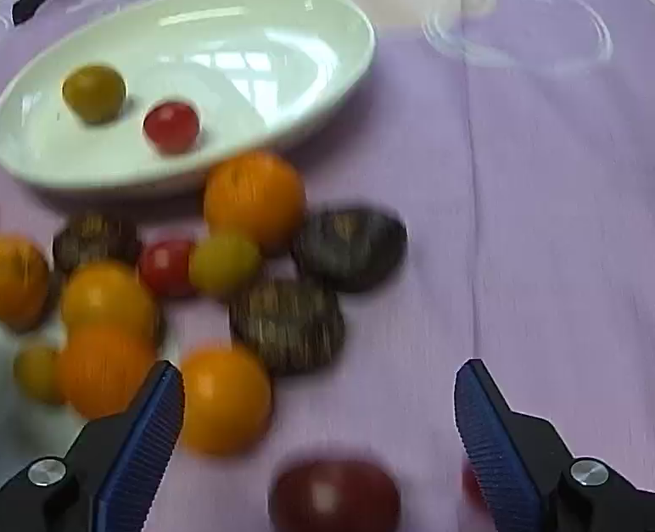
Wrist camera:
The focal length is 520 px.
Which object has the greater depth, the point at (355, 517) or the point at (240, 42)? point at (240, 42)
Which object has the greater depth, the dark red fruit near (336, 511) or the purple cloth near (616, 210)? purple cloth
Which object has the greater depth, the point at (435, 480) or the point at (115, 160)? point at (115, 160)
Which object has the greater depth, the point at (627, 208) or the point at (200, 8)? point at (200, 8)
